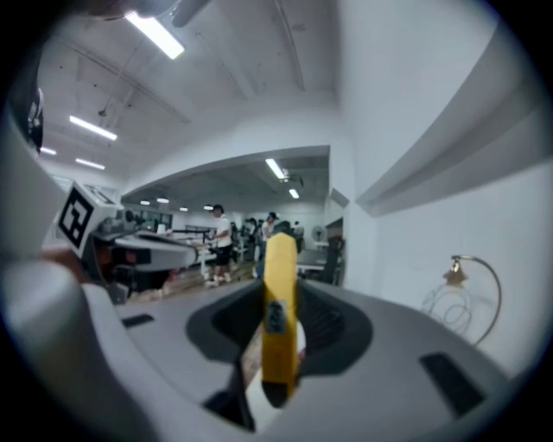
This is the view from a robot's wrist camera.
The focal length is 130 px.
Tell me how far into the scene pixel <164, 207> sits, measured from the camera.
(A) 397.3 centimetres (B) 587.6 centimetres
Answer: B
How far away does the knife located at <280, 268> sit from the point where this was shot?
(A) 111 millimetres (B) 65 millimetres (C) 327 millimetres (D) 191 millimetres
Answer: A
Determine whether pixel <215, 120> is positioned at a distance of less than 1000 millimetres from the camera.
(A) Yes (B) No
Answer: B
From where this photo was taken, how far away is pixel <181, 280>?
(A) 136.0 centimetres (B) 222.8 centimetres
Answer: B
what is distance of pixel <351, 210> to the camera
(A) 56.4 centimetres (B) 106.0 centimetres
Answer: B
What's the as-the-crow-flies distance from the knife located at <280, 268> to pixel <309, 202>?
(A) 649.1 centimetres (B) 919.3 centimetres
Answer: A
